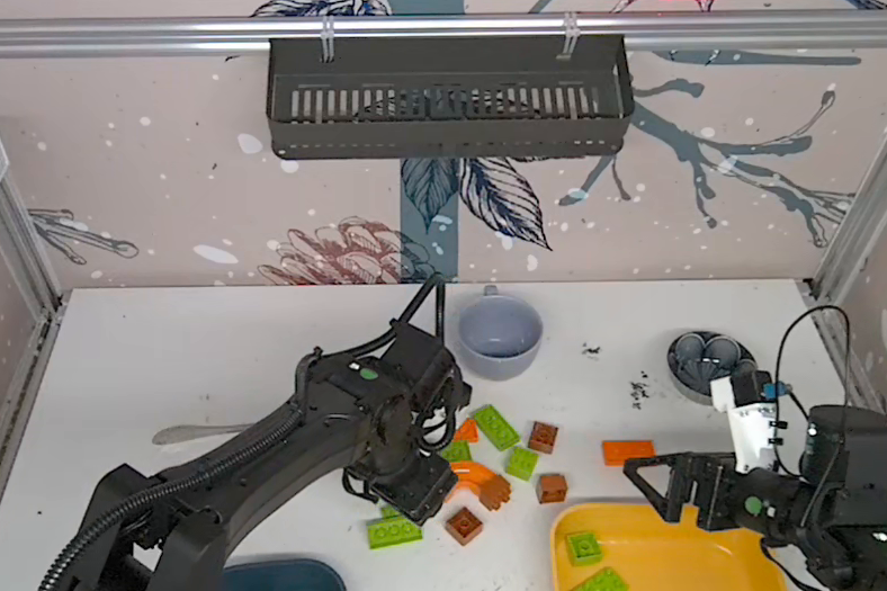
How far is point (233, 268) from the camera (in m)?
1.272
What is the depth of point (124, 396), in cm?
113.2
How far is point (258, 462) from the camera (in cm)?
56.8
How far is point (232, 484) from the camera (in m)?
0.546
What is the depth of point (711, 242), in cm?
123.7
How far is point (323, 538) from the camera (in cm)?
96.1
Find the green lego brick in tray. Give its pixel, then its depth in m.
(608, 585), 0.926 m
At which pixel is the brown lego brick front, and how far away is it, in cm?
(463, 525), 96.8 cm
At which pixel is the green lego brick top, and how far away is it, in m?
(492, 421), 1.084 m
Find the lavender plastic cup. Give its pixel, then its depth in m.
(500, 334), 1.135 m
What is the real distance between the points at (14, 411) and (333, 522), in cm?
52.5
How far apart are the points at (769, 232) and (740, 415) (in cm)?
58.1
